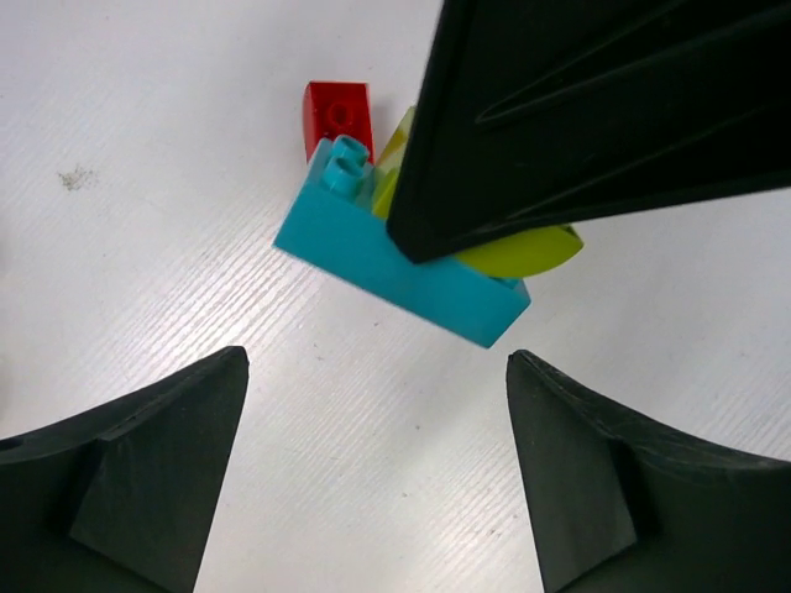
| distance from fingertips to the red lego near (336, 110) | 0.15 meters. |
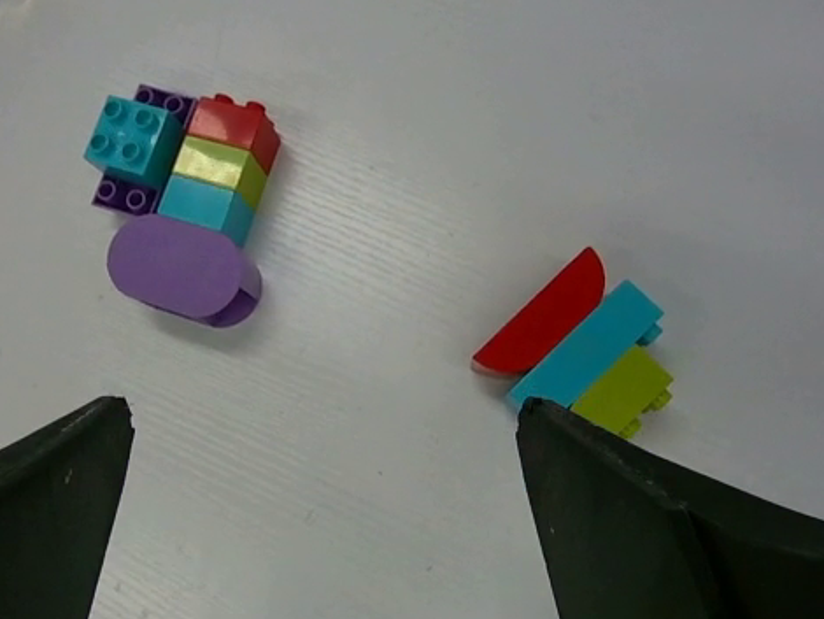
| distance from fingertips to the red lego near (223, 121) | 0.19 meters. |
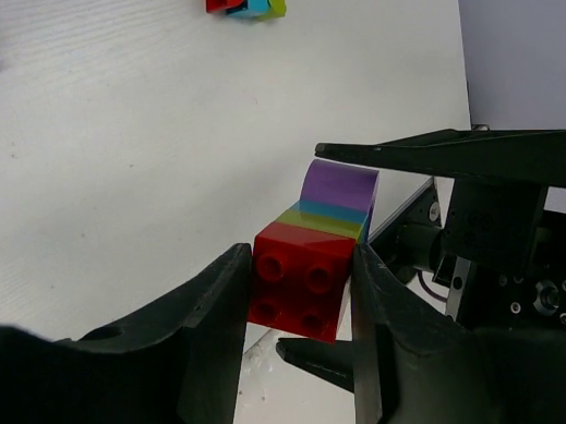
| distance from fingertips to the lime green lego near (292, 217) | 0.02 meters. |
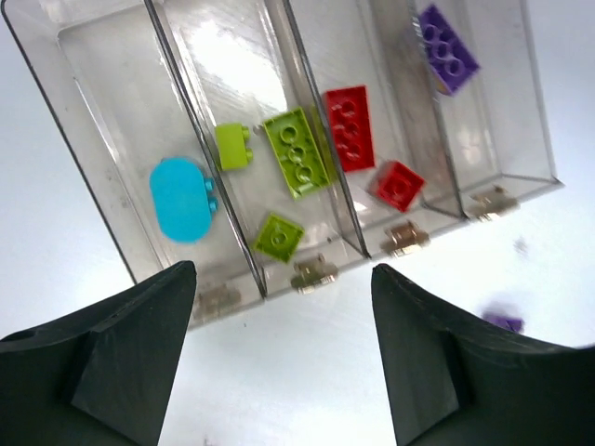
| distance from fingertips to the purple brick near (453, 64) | 0.24 meters. |
